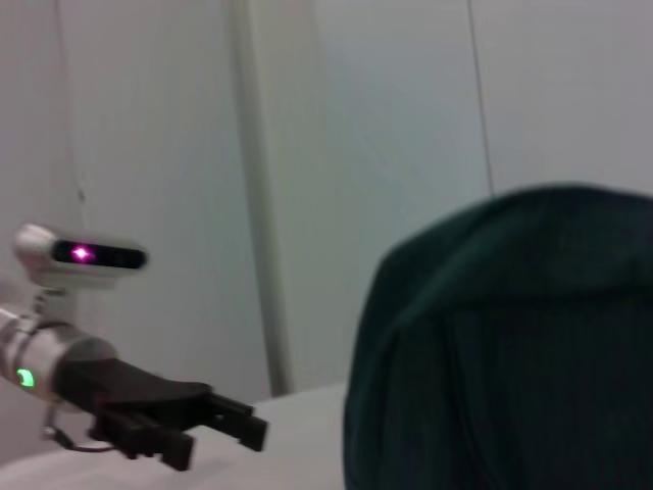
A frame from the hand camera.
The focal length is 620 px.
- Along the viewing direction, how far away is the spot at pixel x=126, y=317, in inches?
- Approx. 52.9 in.
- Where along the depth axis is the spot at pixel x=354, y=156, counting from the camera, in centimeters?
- Approx. 96.5 cm.
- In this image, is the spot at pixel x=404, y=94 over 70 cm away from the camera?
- Yes.
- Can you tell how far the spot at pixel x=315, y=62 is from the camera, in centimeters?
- Approx. 104.0 cm.
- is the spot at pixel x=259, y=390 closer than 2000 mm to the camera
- Yes.
